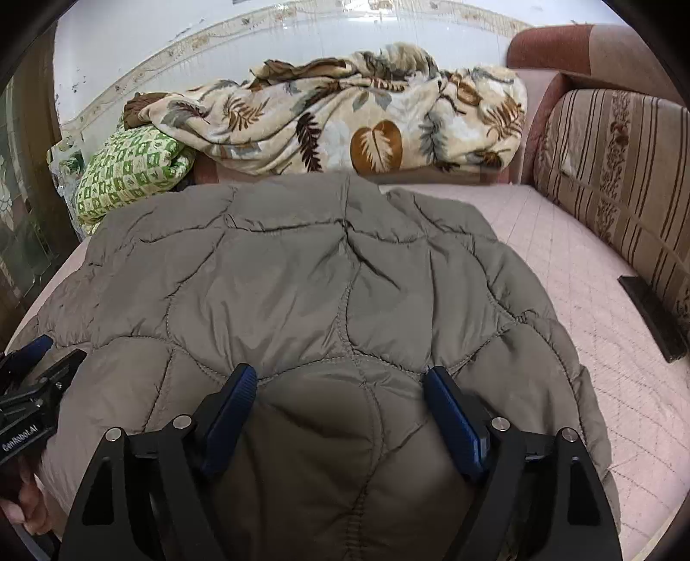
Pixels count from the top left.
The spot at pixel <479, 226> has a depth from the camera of 186 mm.
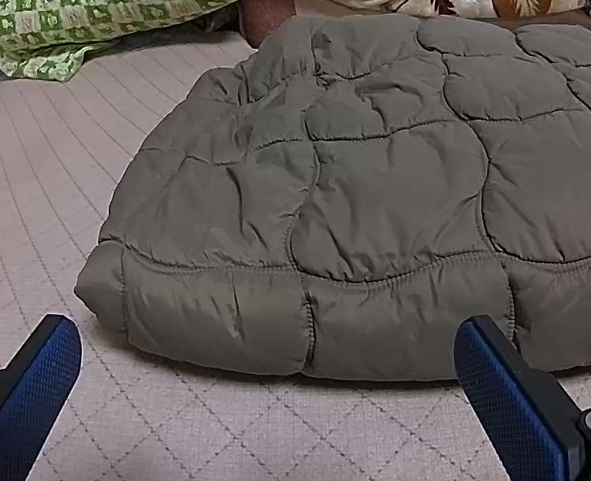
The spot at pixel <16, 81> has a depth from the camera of 747 mm.
